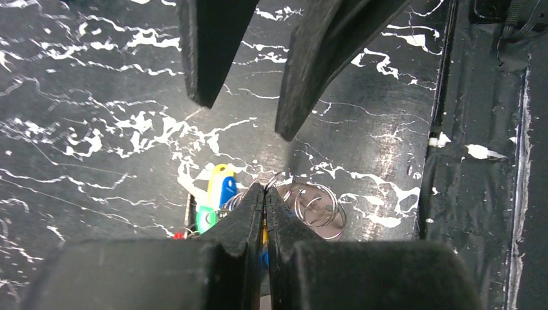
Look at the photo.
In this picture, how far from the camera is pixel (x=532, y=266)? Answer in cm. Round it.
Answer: Approximately 21 centimetres.
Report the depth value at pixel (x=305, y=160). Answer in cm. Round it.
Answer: Approximately 25 centimetres.
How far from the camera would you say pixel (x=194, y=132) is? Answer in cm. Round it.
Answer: Approximately 28 centimetres.
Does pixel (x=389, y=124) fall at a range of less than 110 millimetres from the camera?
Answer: No.
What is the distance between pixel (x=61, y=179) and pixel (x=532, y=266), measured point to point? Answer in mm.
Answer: Approximately 423 millimetres.
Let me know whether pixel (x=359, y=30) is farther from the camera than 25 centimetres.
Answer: No.
